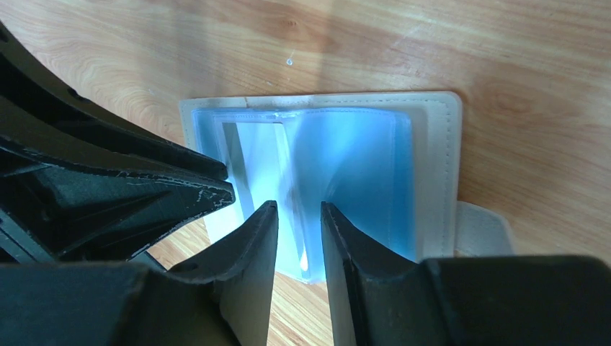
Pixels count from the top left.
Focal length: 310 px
Q: How far is the surface at x=462, y=55 from me, looking through this camera? Tell me briefly.
A: Roughly 98 mm.
Q: I want to know how far the surface at x=117, y=244 is from the surface at x=127, y=24. Tell me briefly.
A: roughly 144 mm
Q: Distance of the surface at x=462, y=55 relative to the surface at x=313, y=311? Tell me briefly.
A: About 166 mm, straight-line.
Q: depth from camera for the surface at x=215, y=266
Tell me briefly.
A: The surface at x=215, y=266 sits about 72 mm away.
Q: How far is the surface at x=153, y=180 from where the picture was taken? Tell me briefly.
A: Maybe 136 mm.
